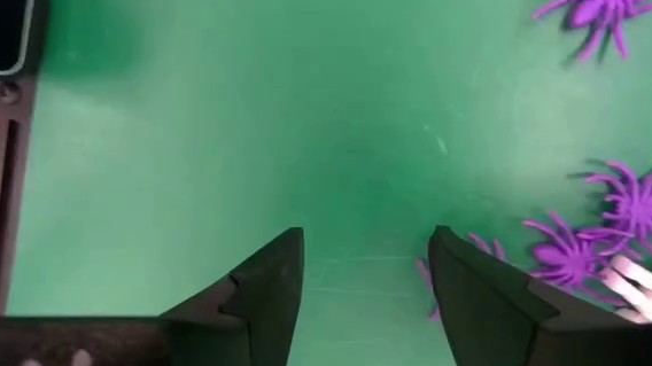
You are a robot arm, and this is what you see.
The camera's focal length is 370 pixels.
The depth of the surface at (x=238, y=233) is 5.0 in.
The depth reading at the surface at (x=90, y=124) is 5.2 in.
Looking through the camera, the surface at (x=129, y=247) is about 5.3 in away.
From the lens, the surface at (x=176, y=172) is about 5.1 in away.
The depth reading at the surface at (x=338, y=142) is 4.6 in.
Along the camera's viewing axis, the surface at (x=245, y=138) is 4.8 in out.
